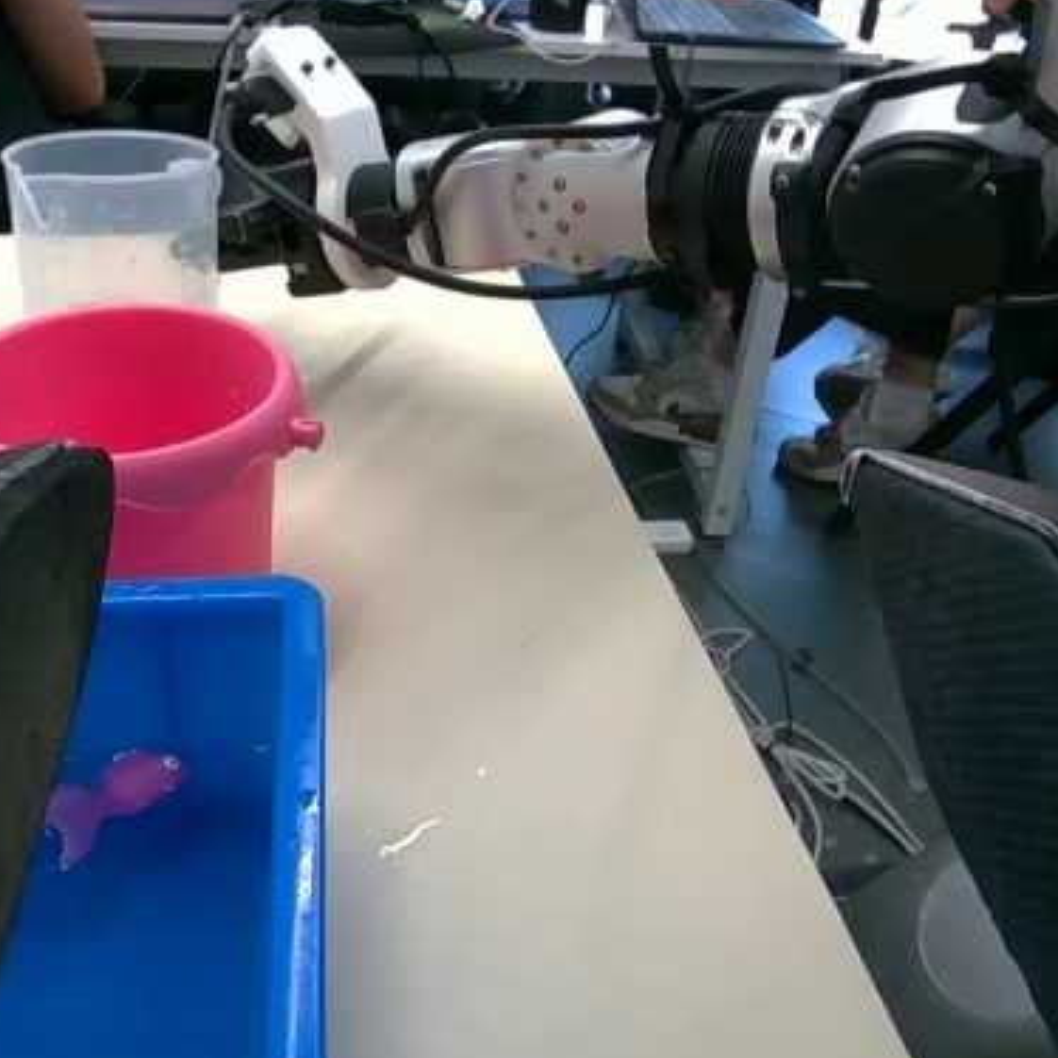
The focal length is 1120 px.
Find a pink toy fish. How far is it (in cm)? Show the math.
Position in the image: (142, 776)
Edge pixels: (58, 830), (163, 753)
Size in pixels = √((163 − 58)² + (830 − 753)²) = 130 px
Real size ≈ 3.2 cm
Distance from the camera = focal length × real size ÷ size in pixels = 1120 × 3.2 ÷ 130 = 27.6 cm
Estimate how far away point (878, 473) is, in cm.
9.9
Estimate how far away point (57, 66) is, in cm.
101.2
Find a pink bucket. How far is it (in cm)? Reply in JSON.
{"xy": [179, 391], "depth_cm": 39.5}
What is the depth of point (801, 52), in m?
1.160
